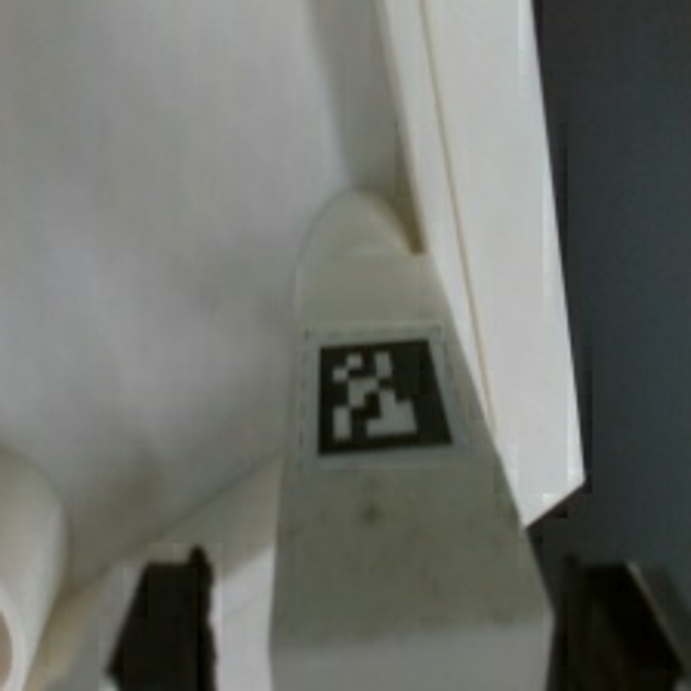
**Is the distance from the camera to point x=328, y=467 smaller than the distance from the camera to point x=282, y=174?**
yes

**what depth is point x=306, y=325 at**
Point x=306, y=325 sits about 9.7 cm away.

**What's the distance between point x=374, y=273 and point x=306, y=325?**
That's roughly 2.1 cm.

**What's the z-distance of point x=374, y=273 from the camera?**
Its depth is about 11.1 cm.

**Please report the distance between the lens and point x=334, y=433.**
About 7.7 cm.

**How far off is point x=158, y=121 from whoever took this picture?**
Around 12.6 cm.

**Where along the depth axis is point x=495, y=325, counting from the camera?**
Roughly 12.1 cm.

